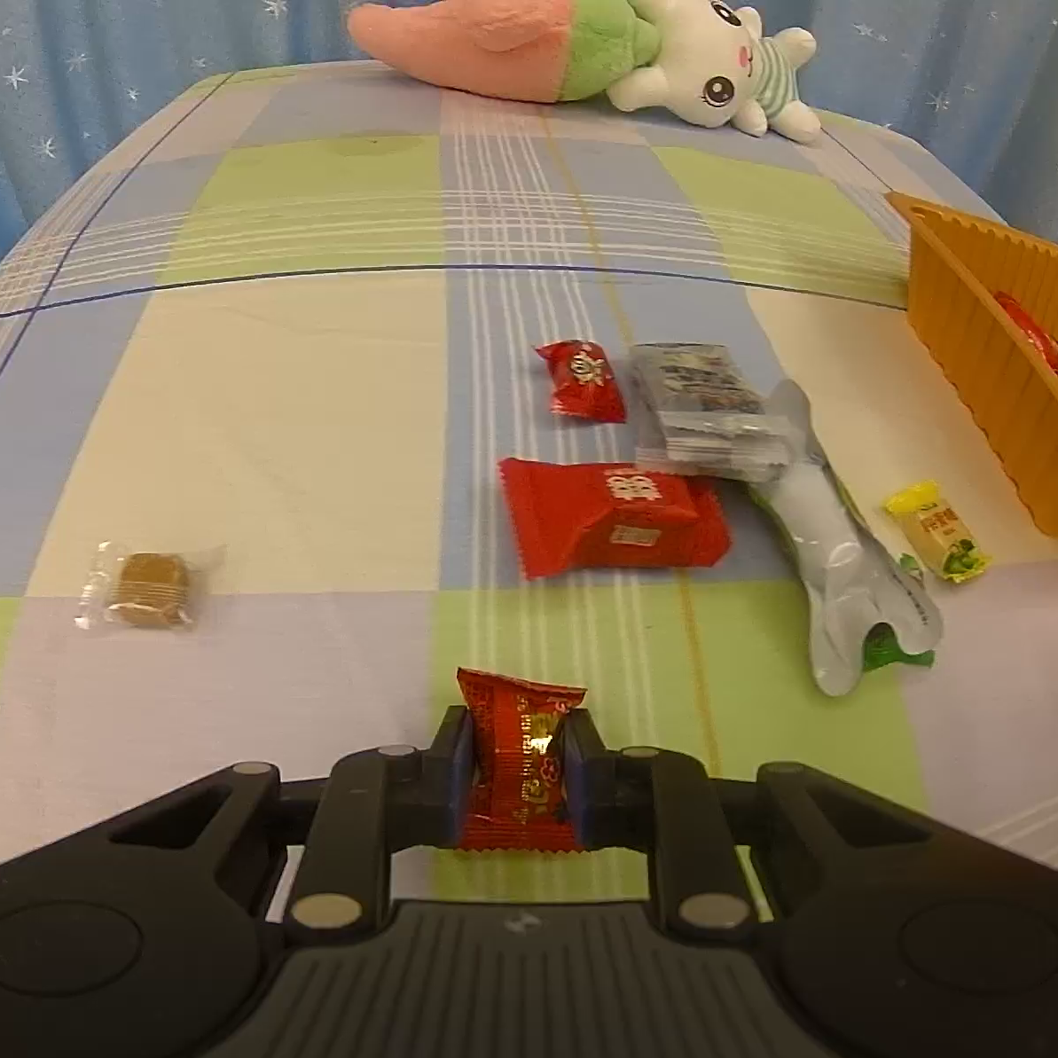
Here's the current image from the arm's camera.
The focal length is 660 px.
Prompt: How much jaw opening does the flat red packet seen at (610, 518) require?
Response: That'd be about 3.2 centimeters.

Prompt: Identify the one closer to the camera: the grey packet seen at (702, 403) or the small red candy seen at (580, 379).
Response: It looks like the grey packet is nearer.

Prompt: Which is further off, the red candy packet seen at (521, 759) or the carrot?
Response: The carrot is the farther one.

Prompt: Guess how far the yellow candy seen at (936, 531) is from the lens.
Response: It's 21.6 centimeters away.

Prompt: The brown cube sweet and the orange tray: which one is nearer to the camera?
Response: The brown cube sweet is closer.

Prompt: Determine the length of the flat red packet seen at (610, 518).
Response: Probably 6.6 centimeters.

